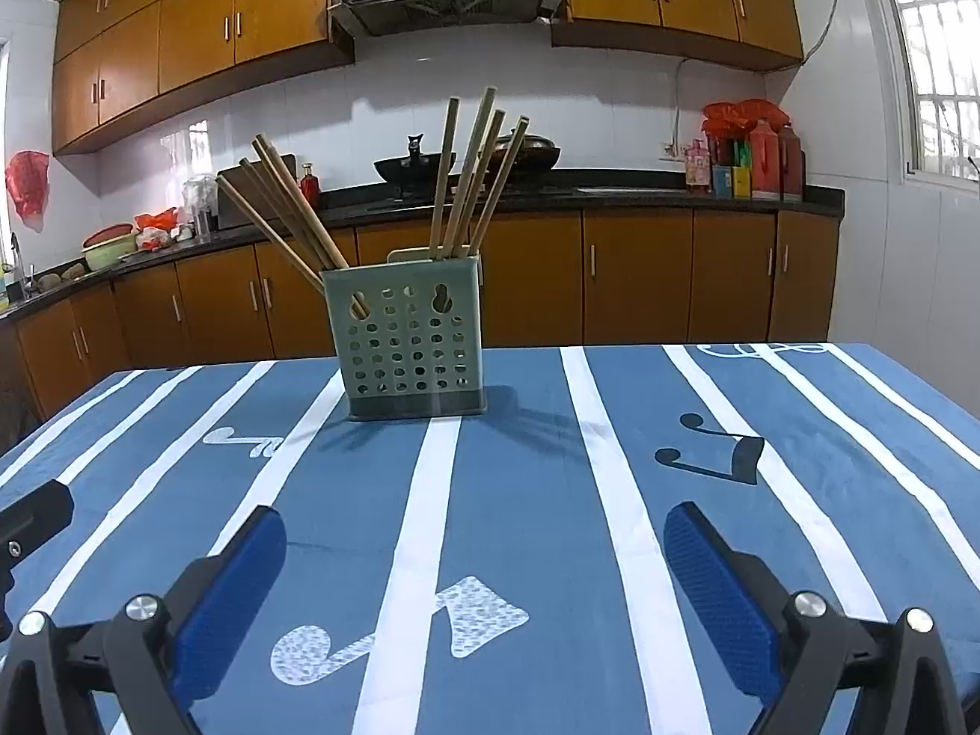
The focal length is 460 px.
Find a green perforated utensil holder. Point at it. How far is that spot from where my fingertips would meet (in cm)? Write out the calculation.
Where the fingertips would meet: pixel (479, 510), depth ≈ 12.9 cm
Green perforated utensil holder: pixel (413, 359), depth ≈ 39.9 cm
Forward = object depth - fingertip depth = 39.9 - 12.9 = 27.0 cm
Right of the fingertips ≈ -5.6 cm
Down from the fingertips ≈ -5.8 cm
Total distance = √(forward² + right² + down²) = √(27.0² + (-5.6)² + (-5.8)²) = 28.2 cm
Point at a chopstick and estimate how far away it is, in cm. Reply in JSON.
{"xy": [492, 204], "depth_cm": 33.2}
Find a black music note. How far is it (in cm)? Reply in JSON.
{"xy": [746, 447], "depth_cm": 33.3}
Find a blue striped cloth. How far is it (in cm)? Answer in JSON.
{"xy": [476, 666], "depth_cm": 19.0}
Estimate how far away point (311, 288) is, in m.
1.521
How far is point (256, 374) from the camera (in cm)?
54.3
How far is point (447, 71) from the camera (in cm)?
169.6
